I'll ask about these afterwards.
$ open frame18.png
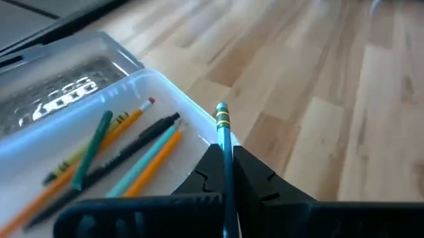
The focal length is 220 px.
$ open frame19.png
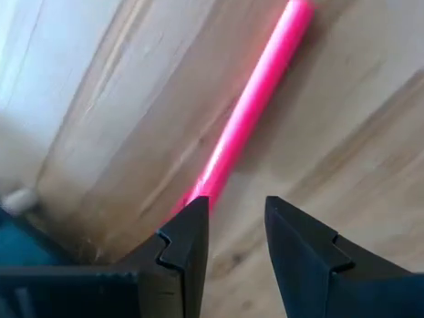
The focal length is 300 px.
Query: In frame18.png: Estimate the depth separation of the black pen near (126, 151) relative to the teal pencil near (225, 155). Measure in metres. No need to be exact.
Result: 0.10 m
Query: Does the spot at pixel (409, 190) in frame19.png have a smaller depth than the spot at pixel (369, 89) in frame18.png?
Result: yes
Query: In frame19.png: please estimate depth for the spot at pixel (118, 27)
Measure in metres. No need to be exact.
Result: 0.13 m
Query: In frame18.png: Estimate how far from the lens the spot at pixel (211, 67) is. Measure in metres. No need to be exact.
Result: 0.27 m
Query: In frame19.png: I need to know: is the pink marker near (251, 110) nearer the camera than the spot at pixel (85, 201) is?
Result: yes
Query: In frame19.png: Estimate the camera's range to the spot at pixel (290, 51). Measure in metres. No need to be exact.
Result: 0.11 m
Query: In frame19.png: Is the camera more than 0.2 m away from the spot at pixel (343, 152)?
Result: no
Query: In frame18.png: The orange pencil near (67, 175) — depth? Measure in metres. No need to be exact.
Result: 0.18 m
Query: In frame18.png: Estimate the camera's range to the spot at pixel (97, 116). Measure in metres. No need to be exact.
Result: 0.22 m
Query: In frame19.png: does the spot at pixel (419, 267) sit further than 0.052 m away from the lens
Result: yes
